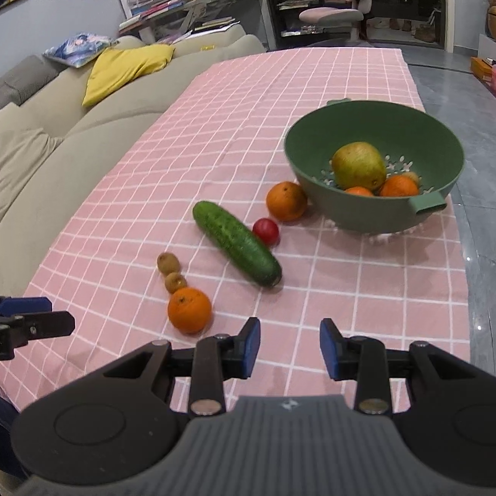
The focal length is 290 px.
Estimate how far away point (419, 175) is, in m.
0.339
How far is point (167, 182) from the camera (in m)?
0.428
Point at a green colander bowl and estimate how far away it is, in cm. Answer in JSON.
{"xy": [440, 129], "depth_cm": 28.5}
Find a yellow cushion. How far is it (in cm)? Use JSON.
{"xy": [123, 68], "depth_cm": 95.0}
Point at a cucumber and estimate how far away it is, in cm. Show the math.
Location: (237, 243)
Edges: (225, 254), (250, 230)
Size in the image = √((250 − 225)² + (254 − 230)²) = 35 px
True size ≈ 3.6 cm
Depth = focal length × true size ÷ size in the image = 290 × 3.6 ÷ 35 = 29.8 cm
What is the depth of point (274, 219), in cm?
33.9
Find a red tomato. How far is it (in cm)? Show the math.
Location: (266, 231)
Edges: (256, 221), (279, 241)
Size in the image = √((279 − 256)² + (241 − 221)²) = 30 px
True size ≈ 3.4 cm
Depth = focal length × true size ÷ size in the image = 290 × 3.4 ÷ 30 = 32.9 cm
